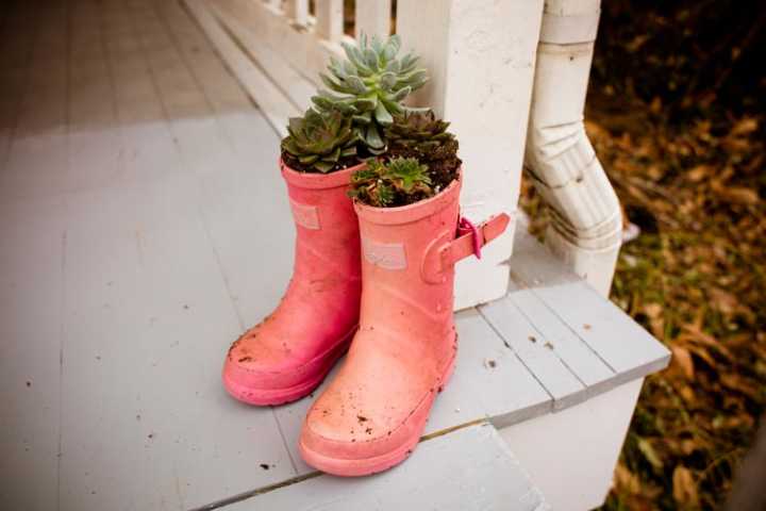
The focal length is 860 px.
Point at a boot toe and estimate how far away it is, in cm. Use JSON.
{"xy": [360, 439], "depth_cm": 69.3}
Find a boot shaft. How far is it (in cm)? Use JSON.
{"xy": [410, 265], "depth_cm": 71.3}
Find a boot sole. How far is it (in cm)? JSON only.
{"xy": [376, 460], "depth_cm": 70.1}
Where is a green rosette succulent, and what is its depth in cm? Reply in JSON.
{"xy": [370, 86], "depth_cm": 74.0}
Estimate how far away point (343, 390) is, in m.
0.721
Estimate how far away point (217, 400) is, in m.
0.789
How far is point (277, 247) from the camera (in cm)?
101.4
